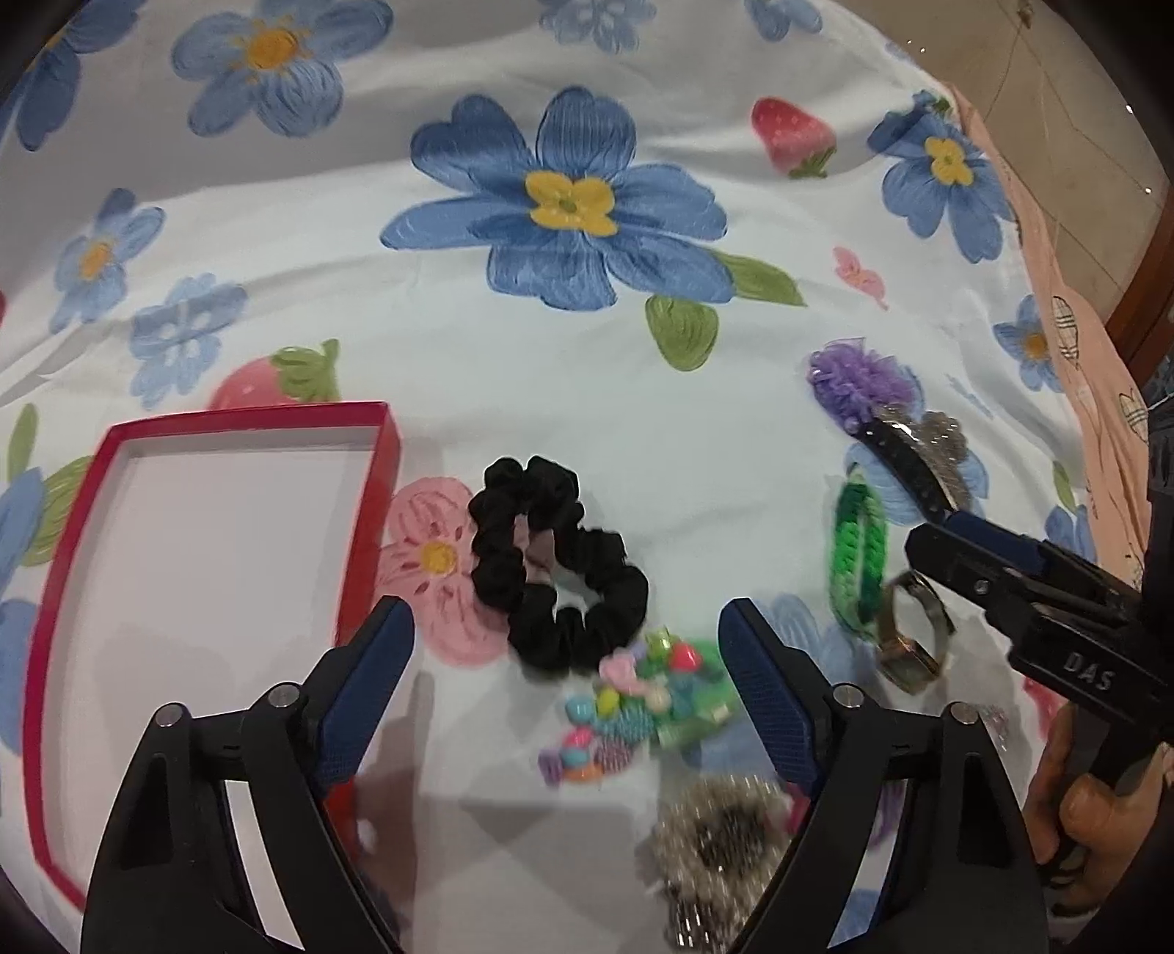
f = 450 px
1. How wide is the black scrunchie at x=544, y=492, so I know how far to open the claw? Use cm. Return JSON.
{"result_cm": 5.0}
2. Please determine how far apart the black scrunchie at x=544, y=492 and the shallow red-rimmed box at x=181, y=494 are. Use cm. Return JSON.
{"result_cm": 19.7}
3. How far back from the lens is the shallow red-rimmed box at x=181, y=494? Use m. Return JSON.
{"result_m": 0.177}
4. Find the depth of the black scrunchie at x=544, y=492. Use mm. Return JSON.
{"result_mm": 172}
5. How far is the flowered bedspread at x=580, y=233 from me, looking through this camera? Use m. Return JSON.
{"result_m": 0.303}
